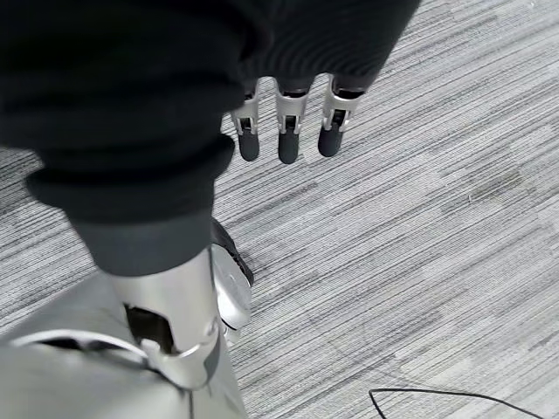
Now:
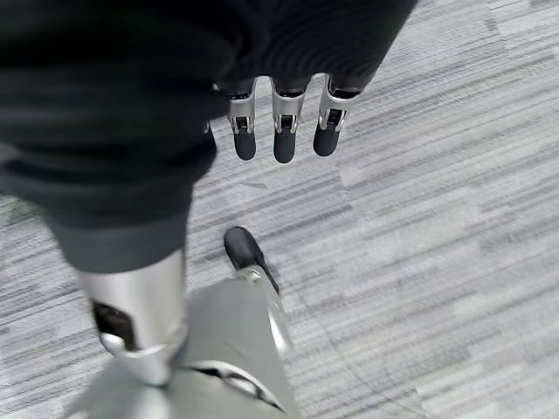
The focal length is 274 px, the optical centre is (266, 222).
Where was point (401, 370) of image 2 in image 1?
[379, 338]
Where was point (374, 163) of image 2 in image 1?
hidden
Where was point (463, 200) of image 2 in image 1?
[422, 167]
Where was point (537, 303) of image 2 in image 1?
[498, 258]
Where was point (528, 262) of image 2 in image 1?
[487, 220]
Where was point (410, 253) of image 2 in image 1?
[377, 224]
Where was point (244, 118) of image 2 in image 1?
on the gripper
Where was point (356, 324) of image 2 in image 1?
[332, 299]
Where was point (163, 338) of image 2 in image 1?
moved
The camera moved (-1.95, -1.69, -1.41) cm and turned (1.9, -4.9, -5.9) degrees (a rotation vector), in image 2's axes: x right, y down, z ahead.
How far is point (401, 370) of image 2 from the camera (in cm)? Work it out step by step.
In image 1: (379, 338)
Lens distortion: small
With the camera's turn undone = (379, 338) rotated by (-1.9, 4.9, 5.9) degrees = (396, 367)
Shift in x = 396 - 401 = -5 px, too small to triangulate
Estimated depth ~ 62.2 cm
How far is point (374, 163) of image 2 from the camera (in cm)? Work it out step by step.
In image 1: hidden, so can't triangulate
Estimated depth ~ 61.0 cm
